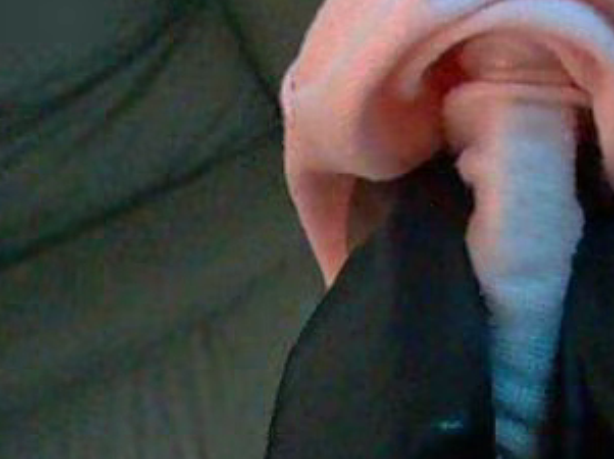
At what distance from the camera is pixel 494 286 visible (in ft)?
0.218

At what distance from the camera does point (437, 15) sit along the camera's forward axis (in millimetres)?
66

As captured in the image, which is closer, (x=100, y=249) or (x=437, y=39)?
(x=437, y=39)

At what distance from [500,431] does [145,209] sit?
3.000ft

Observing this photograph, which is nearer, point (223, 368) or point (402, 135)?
point (402, 135)

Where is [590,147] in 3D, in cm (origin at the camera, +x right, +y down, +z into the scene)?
(2.5, -0.7, 7.0)

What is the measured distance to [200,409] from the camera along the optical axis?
2.186ft

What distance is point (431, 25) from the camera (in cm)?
6.7

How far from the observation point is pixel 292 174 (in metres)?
0.087

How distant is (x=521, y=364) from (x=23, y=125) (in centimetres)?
94.5

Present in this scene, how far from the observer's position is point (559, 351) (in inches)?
2.54

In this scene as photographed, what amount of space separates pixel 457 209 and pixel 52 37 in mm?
937

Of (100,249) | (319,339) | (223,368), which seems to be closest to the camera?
(319,339)

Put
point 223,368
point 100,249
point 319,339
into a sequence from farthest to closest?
point 100,249 > point 223,368 > point 319,339

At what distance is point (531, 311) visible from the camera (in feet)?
0.217

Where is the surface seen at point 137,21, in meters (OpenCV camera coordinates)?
(-0.194, -0.241, 0.975)

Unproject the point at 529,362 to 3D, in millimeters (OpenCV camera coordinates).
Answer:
(18, 11, 66)

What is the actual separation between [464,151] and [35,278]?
0.909 m

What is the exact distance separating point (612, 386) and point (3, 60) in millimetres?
957

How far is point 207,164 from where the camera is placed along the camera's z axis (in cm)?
98.3

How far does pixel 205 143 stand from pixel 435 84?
0.924m

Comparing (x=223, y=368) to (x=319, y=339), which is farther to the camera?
(x=223, y=368)

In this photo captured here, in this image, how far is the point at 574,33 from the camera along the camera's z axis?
0.208ft
